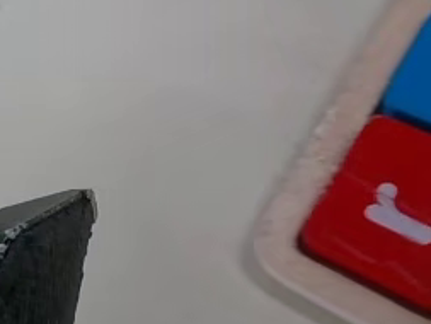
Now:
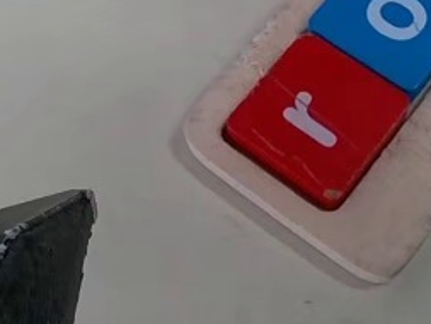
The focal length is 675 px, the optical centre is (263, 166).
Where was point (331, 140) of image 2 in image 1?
[429, 235]
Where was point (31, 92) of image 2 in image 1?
hidden
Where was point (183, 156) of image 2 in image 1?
[258, 276]
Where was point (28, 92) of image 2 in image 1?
hidden
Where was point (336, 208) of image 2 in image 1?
out of view
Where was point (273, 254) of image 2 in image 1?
out of view
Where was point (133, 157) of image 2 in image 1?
[203, 287]
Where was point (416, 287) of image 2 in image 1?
out of view
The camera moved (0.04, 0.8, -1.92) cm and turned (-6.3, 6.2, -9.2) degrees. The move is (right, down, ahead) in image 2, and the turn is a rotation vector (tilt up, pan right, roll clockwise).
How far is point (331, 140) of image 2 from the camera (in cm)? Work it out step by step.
In image 1: (429, 235)
Lens distortion: small
Without the rotation = (429, 235) rotated by (6.3, -6.2, 9.2) degrees = (346, 179)
Shift in y = 179 - 140 = 39 px
Pixels from centre = 179 - 166 = 13 px
Depth = (focal length * move down - pixels from centre * move ahead) / shift = (675 * 0.8 - 13 * (-1.92)) / 39 = (540 - (-24.96)) / 39 = 564.96 / 39 = 14.5 cm
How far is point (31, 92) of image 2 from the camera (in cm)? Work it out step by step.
In image 1: hidden, so can't triangulate
Estimated depth: about 16.0 cm
